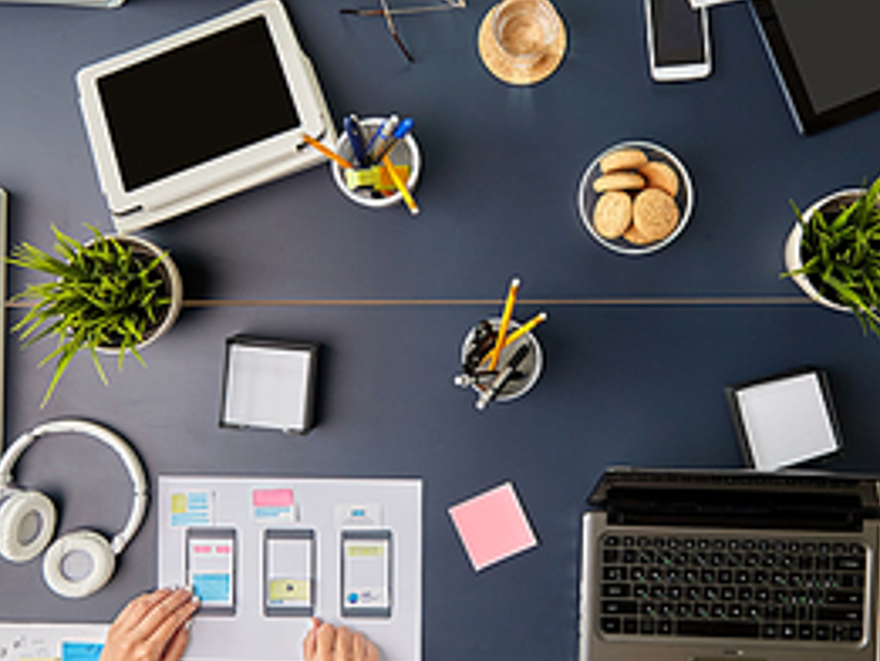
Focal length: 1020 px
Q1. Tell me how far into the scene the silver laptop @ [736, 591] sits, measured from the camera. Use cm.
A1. 102.7 cm

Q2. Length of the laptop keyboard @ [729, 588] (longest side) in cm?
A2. 26.2 cm

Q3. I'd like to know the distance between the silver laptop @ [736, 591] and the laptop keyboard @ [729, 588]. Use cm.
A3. 0.7 cm

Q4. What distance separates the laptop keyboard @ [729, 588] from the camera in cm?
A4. 102.8 cm

